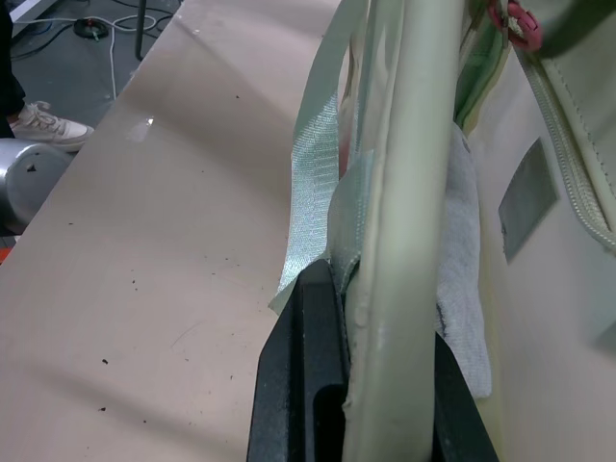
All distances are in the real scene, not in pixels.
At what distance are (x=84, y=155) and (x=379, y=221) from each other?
236 millimetres

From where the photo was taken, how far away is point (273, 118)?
287 millimetres

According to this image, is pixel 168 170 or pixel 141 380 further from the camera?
pixel 168 170

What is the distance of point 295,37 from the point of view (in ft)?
1.153

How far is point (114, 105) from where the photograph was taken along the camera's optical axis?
0.263 meters

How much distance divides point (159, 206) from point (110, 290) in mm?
57

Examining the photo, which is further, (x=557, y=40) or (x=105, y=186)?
(x=105, y=186)

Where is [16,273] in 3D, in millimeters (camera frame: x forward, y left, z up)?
(191, 146, -22)

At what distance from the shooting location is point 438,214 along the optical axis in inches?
2.39

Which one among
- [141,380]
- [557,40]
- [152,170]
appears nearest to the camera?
[557,40]

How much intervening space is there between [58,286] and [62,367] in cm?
4.2

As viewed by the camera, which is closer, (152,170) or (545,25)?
(545,25)

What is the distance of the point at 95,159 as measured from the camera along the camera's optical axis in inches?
9.33

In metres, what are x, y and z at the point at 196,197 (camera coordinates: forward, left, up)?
(0.236, 0.066, 0.021)

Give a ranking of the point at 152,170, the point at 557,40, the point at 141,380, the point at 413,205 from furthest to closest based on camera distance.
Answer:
1. the point at 152,170
2. the point at 141,380
3. the point at 557,40
4. the point at 413,205

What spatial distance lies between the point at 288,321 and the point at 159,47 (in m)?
0.310

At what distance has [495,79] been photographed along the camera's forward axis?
0.543 feet

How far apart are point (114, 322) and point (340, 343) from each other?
16.1cm

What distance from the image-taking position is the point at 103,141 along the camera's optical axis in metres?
0.245

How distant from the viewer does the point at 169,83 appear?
0.940 ft

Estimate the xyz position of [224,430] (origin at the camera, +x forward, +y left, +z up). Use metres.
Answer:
(0.171, 0.036, -0.091)

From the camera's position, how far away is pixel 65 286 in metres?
0.192

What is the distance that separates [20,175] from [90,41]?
1.202m
